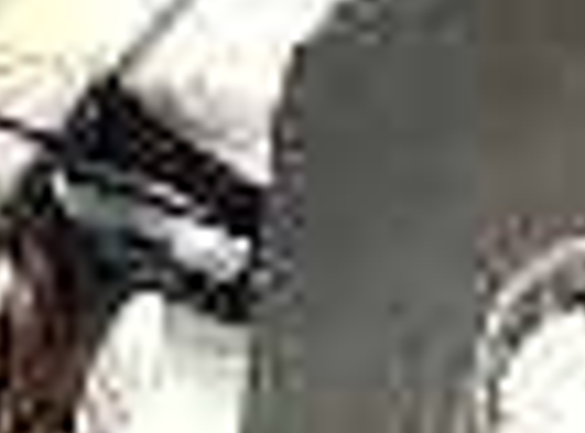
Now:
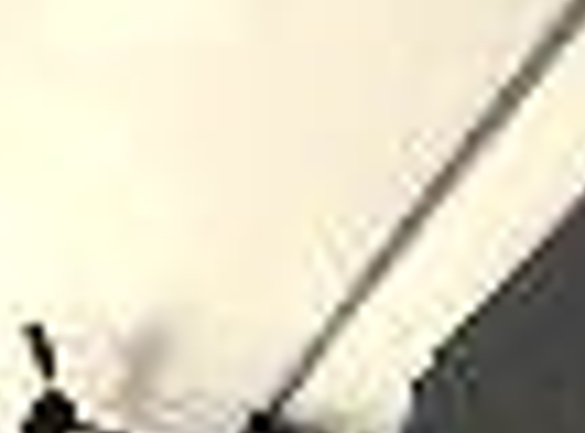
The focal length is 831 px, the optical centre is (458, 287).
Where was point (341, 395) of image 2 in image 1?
[200, 57]
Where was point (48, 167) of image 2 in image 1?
out of view
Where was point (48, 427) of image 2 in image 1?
out of view
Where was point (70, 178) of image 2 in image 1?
out of view
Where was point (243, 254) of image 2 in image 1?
out of view
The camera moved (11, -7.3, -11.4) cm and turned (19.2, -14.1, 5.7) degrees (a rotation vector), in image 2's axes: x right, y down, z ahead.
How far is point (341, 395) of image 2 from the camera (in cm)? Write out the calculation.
In image 1: (200, 57)
Lens distortion: too large to triangulate
Depth: about 140.5 cm
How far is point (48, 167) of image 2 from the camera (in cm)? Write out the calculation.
In image 1: out of view, so can't triangulate
Depth: about 108.7 cm
